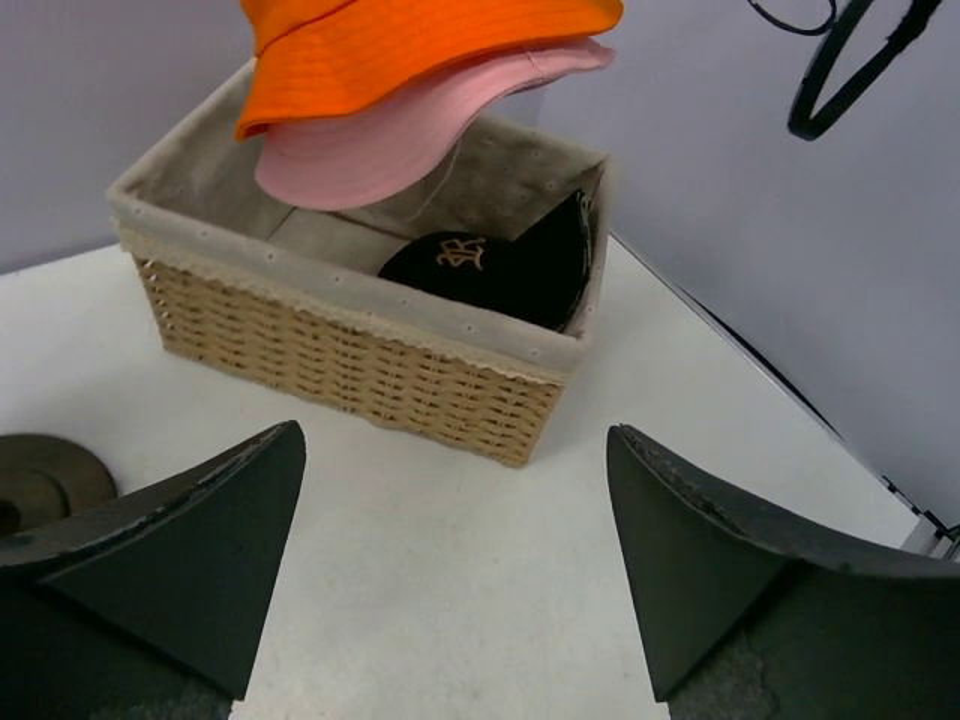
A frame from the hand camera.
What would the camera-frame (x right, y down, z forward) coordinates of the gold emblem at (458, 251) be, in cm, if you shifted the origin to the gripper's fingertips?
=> (-1.1, -11.7, 36.0)
